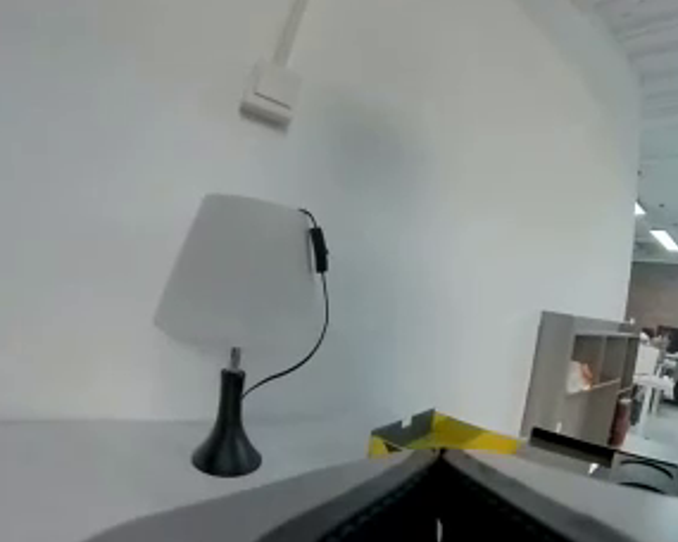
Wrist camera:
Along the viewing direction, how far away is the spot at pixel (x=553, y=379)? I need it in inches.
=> 41 inches.
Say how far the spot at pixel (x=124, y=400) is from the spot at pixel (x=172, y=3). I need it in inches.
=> 26 inches.
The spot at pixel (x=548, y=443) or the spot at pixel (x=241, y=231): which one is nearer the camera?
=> The spot at pixel (x=241, y=231).
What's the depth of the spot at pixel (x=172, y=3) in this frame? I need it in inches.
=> 22 inches.
